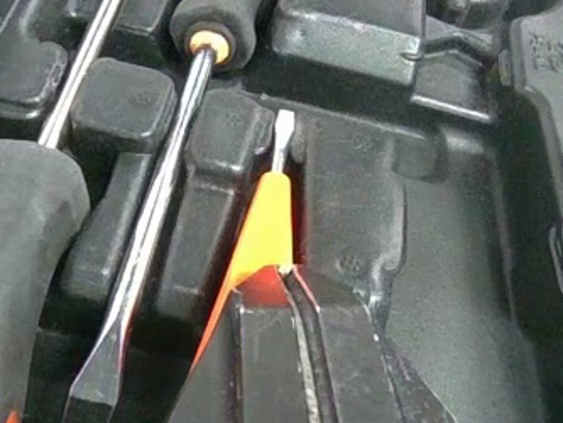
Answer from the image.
[request] What's nearer the camera in this picture, the surface at x=411, y=166 or the all-orange tester pen at x=257, y=229? Use a full sentence.
[reply] Of the surface at x=411, y=166 and the all-orange tester pen at x=257, y=229, the lower depth value goes to the all-orange tester pen at x=257, y=229.
[request] I'd like to know the distance between the surface at x=528, y=335 and the all-orange tester pen at x=257, y=229. [cm] Use a full sentence.
[reply] The estimated distance from the all-orange tester pen at x=257, y=229 to the surface at x=528, y=335 is 6.2 centimetres.
[request] From the camera, how far is the surface at x=144, y=398 (cm)? Tell me briefly.
[reply] The surface at x=144, y=398 sits 10.7 centimetres from the camera.
[request] From where this photo was taken, how far away is the surface at x=396, y=109 (cm)? Use a full sentence.
[reply] Along the camera's viewing axis, the surface at x=396, y=109 is 16.3 centimetres out.
[request] Distance between the surface at x=144, y=398 and the surface at x=396, y=109 please
[cm] Use a full sentence.
[reply] Measured in 3D, the distance from the surface at x=144, y=398 to the surface at x=396, y=109 is 9.3 centimetres.
